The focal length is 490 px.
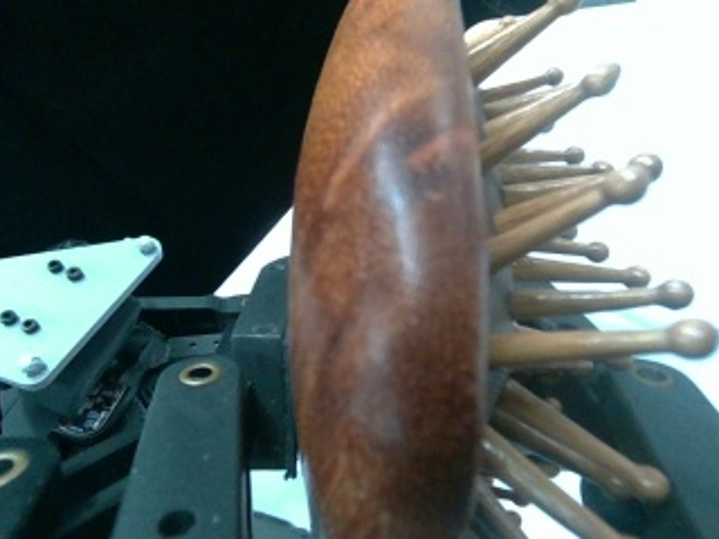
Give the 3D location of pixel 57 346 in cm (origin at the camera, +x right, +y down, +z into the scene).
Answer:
(-10.1, 2.6, 15.9)

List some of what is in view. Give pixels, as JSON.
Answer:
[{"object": "wooden pins", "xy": [596, 250]}]

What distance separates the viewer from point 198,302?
0.715 ft

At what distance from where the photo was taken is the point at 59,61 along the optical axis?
928 mm

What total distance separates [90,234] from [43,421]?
104.0cm

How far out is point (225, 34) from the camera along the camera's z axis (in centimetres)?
108.3

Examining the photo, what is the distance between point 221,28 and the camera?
1.07 meters

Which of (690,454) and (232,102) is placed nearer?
(690,454)

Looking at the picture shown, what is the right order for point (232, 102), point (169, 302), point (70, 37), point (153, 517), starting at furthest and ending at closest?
1. point (232, 102)
2. point (70, 37)
3. point (169, 302)
4. point (153, 517)

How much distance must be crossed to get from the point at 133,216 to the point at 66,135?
0.714 ft

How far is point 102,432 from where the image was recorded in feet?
0.58

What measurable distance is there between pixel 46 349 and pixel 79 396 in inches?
1.16

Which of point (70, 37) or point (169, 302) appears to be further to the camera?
point (70, 37)

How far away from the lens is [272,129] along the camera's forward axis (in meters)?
1.23

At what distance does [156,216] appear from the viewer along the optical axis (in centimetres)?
114.4

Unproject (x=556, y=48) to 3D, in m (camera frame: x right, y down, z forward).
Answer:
(0.191, -0.215, 0.476)

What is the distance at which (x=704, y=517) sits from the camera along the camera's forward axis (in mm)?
53
